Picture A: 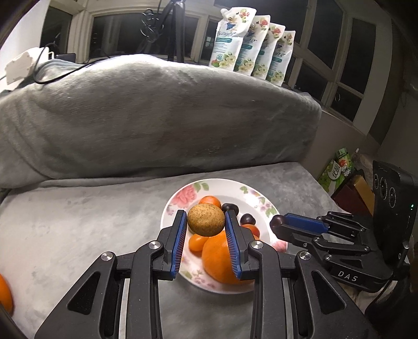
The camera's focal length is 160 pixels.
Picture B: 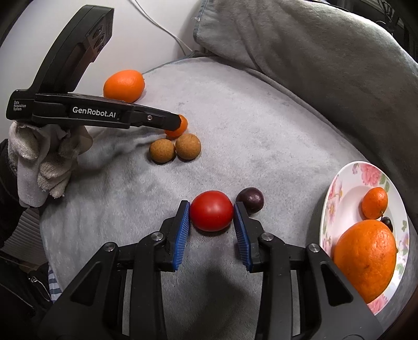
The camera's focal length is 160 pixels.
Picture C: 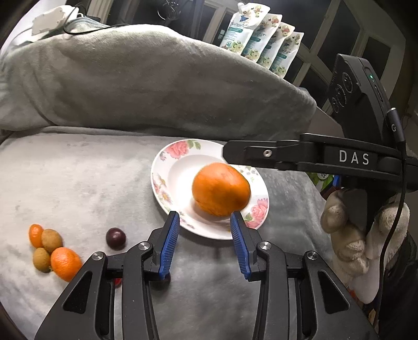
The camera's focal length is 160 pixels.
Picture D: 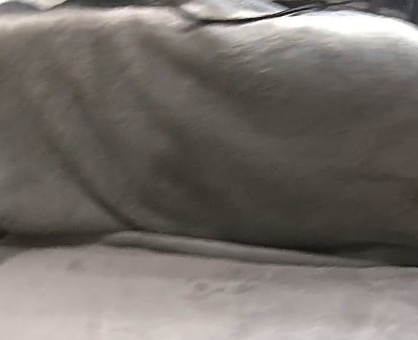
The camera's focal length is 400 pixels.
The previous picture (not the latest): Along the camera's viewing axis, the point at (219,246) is 7.3 inches out.
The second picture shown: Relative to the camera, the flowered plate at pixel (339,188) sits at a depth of 4.5 inches.
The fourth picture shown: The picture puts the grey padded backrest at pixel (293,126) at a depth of 10.8 inches.
